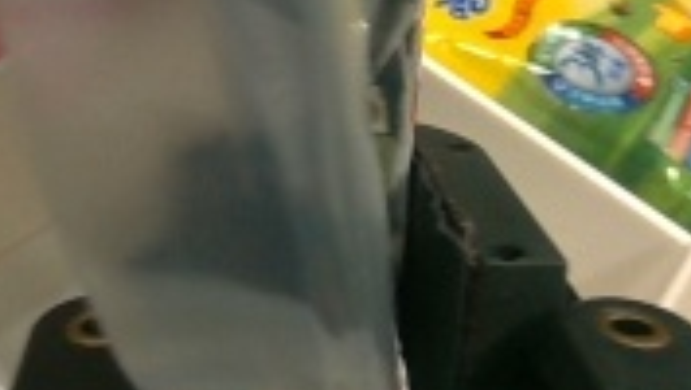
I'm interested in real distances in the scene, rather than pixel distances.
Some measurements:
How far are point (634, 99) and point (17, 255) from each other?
19.8 centimetres
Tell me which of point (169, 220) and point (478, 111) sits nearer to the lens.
Point (169, 220)
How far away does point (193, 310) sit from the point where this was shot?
6.8 centimetres
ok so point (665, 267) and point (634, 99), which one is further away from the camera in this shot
Point (634, 99)
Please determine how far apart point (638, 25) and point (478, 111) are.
11.9 centimetres
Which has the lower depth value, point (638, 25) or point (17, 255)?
Point (17, 255)
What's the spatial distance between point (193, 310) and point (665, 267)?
16.0 centimetres
